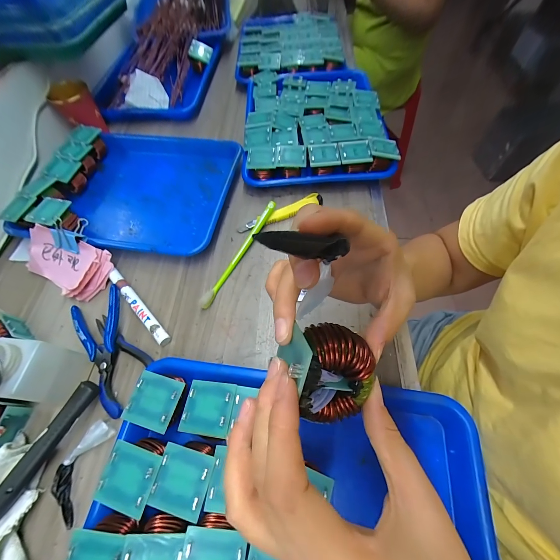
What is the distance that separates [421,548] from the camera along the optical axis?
0.337ft

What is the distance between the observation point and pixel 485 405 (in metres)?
0.245

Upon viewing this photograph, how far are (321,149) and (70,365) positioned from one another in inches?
17.33

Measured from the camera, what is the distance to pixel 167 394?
253mm

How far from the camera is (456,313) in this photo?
0.473m

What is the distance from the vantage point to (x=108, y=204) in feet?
1.503

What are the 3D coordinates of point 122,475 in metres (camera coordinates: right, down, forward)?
(-0.133, 0.165, 0.226)

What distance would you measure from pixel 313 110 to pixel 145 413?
53.6 centimetres

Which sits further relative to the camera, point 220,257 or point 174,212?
point 174,212

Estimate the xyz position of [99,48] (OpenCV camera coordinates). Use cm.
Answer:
(-52.3, -67.2, 77.1)

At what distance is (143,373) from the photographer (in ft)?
0.866

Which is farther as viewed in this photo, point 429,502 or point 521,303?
point 521,303

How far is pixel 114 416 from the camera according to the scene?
0.286 metres

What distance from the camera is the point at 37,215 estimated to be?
15.08 inches

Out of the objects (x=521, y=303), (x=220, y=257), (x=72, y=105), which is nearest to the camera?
(x=521, y=303)

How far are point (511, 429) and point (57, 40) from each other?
784 millimetres

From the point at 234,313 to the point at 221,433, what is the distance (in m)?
0.144

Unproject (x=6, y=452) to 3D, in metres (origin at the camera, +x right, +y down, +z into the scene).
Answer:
(-0.263, 0.166, 0.256)

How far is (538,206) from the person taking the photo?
22.4cm

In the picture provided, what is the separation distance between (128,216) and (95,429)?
315mm

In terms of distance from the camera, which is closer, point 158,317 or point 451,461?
point 451,461

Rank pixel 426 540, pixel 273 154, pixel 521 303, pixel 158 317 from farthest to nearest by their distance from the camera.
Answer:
pixel 273 154 → pixel 158 317 → pixel 521 303 → pixel 426 540

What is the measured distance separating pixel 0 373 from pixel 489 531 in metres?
0.421
